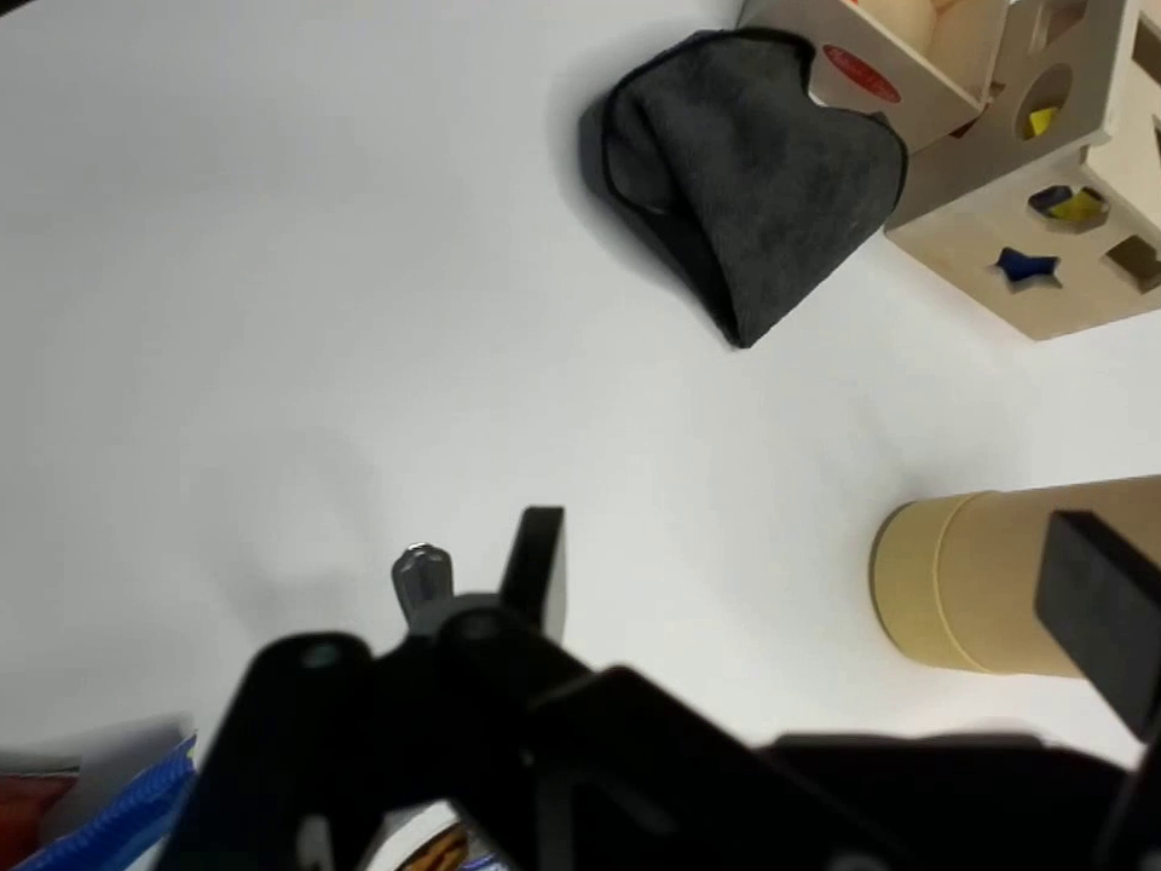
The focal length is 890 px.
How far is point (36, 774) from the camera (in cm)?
29.1
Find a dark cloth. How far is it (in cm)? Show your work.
Location: (756, 177)
Endpoints: (656, 58), (837, 265)
Apparent span = sqrt((837 - 656)^2 + (265 - 58)^2) = 275 px
True span: about 13.5 cm
Distance from the camera = focal length * true span / apparent span = 890 * 13.5 / 275 = 43.7 cm
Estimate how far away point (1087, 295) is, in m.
0.509
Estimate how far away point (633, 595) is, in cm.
40.7
